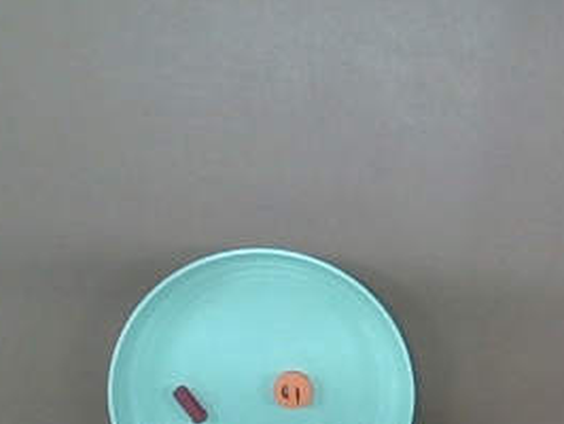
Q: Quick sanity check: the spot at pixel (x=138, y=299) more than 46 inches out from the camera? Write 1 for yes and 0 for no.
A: 0
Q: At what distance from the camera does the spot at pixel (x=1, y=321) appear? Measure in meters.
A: roughly 0.569 meters
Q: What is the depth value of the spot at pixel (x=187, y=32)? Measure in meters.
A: roughly 0.543 meters
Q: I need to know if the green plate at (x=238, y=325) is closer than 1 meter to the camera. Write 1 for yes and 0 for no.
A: 1
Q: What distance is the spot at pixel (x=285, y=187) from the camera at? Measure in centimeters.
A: roughly 54.8 centimeters
